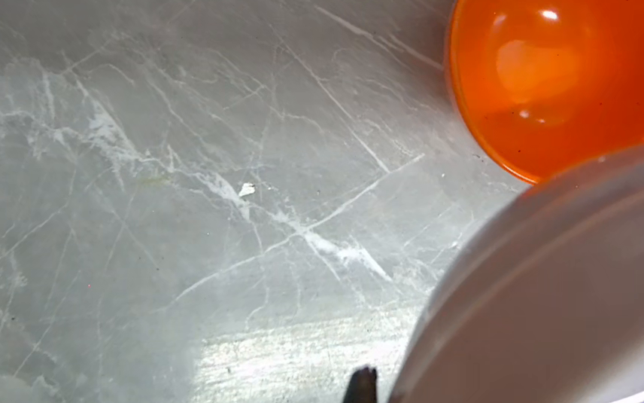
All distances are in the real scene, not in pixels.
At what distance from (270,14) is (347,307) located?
0.470 ft

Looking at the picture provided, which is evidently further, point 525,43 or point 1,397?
point 1,397

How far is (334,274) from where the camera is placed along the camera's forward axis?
10.57 inches

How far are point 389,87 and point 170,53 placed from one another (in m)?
0.106

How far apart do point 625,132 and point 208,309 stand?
8.43 inches

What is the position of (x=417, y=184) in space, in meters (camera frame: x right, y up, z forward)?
(0.051, 0.009, 0.263)

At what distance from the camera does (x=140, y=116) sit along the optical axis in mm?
249

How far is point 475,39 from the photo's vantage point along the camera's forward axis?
0.222 meters

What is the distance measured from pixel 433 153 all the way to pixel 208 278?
0.124 metres

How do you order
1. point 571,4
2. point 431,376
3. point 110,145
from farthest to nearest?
point 110,145
point 571,4
point 431,376

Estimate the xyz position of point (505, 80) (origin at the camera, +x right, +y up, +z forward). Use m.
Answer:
(0.094, 0.057, 0.242)

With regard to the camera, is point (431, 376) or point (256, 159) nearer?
point (431, 376)

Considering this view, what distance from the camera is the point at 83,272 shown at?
26.0 cm

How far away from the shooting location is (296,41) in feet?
0.810

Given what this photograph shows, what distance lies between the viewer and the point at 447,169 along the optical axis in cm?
26.3

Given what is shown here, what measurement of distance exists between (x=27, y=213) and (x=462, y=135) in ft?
0.678

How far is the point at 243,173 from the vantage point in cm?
25.7

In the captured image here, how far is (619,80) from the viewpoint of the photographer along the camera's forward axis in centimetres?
22.3

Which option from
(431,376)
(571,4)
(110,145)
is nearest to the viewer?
(431,376)

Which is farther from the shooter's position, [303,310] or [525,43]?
[303,310]

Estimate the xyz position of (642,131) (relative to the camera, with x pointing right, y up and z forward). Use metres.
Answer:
(0.146, 0.029, 0.210)

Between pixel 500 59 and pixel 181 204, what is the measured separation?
0.553ft

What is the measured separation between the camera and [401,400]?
0.077 meters
